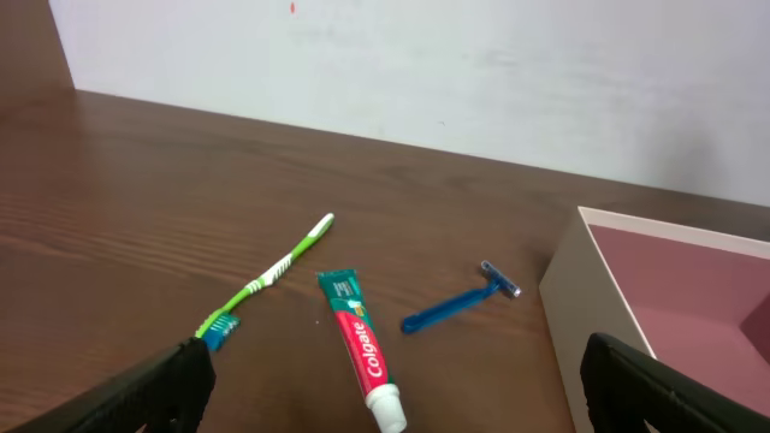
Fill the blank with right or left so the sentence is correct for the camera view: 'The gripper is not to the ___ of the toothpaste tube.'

Left

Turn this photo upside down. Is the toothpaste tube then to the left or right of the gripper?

Right

